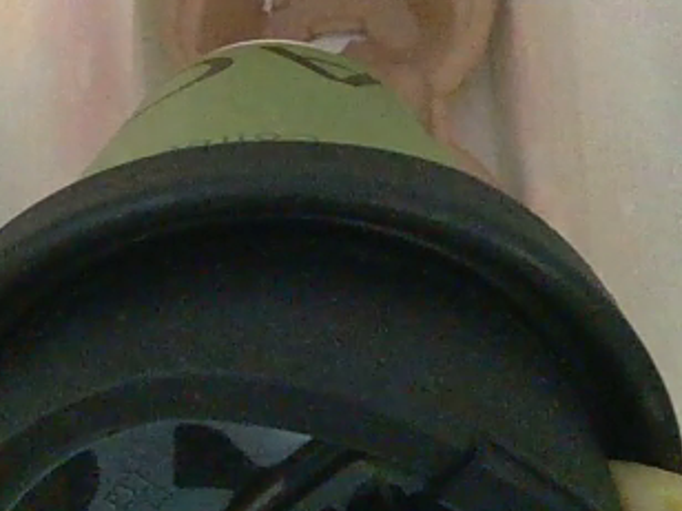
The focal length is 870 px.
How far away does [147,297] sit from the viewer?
0.07m

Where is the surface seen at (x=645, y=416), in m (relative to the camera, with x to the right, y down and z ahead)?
(0.031, 0.016, 0.092)

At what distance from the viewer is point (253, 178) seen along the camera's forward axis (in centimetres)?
7.8

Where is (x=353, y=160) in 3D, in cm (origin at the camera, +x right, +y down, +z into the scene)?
(0.1, -0.9, 8.2)

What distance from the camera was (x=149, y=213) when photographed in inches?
3.01

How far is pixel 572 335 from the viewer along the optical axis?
0.290ft

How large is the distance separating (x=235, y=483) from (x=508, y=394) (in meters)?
0.02

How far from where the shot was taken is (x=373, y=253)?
0.08 metres

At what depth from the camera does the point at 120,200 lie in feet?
0.25

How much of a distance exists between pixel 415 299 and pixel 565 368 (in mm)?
20

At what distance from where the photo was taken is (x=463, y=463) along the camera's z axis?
7.0 centimetres

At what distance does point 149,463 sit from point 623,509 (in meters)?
0.04

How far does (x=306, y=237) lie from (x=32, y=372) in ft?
0.09

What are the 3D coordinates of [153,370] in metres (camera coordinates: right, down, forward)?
(-0.015, 0.009, 0.068)

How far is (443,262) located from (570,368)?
1.8 centimetres

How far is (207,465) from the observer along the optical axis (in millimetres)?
74

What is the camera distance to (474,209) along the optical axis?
0.08m

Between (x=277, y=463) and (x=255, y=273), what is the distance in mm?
16
